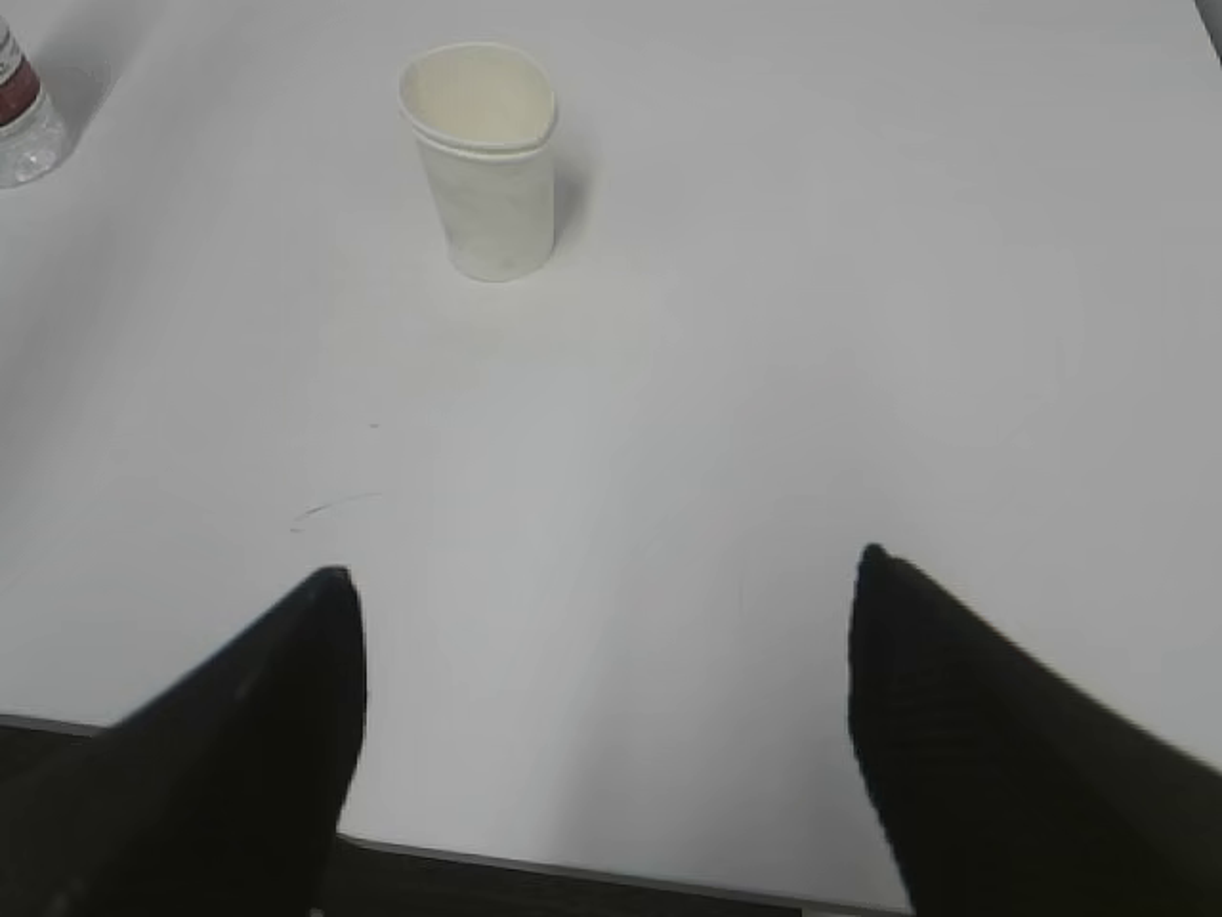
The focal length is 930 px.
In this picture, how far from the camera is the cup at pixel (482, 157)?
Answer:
15.3 inches.
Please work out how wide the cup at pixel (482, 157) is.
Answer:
2.3 inches.
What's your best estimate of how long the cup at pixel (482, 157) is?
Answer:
4.2 inches.
